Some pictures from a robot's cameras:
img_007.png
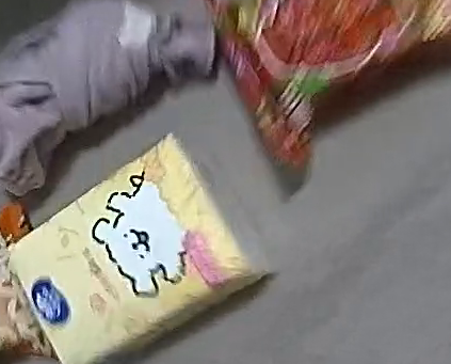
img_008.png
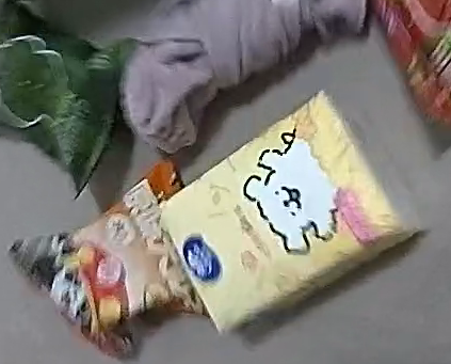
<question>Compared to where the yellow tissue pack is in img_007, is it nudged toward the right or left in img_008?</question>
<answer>right</answer>
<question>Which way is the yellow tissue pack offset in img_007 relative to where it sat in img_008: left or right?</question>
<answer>left</answer>
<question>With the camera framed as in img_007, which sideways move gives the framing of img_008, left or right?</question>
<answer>left</answer>
